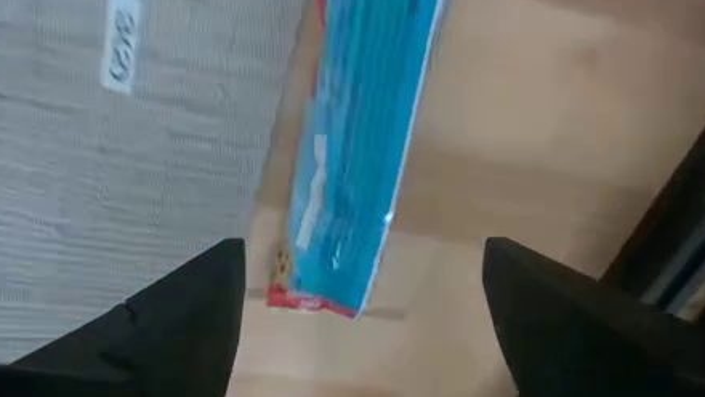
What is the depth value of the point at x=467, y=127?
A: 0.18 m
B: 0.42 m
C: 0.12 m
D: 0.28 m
A: 0.18 m
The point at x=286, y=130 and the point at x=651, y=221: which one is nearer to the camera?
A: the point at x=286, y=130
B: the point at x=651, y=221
A: the point at x=286, y=130
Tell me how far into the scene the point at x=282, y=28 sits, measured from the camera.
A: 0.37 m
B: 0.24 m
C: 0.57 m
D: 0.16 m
D: 0.16 m
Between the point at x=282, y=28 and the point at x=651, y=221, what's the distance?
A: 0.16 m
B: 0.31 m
A: 0.16 m
